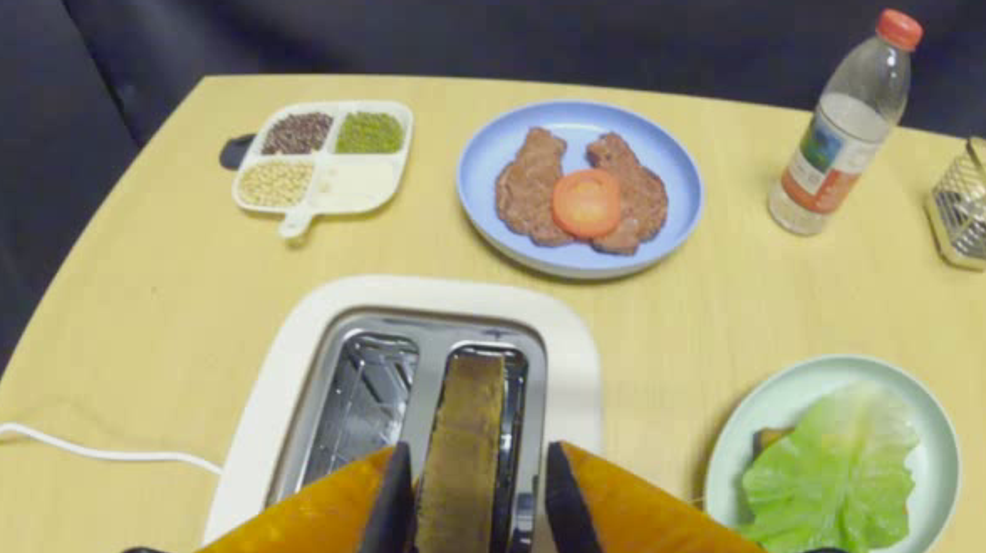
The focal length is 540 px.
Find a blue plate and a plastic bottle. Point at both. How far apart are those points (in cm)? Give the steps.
Blue plate: at (581, 119), depth ~ 51.0 cm
Plastic bottle: at (871, 82), depth ~ 30.3 cm
Gap across the image ~ 18.5 cm
Depth gap = 51.0 - 30.3 = 20.7 cm
Distance = sqrt(gap across the image**2 + depth gap**2) = sqrt(18.5**2 + 20.7**2) = 27.8 cm
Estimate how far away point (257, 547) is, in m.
0.077
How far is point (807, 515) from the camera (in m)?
0.225
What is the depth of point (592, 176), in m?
0.440
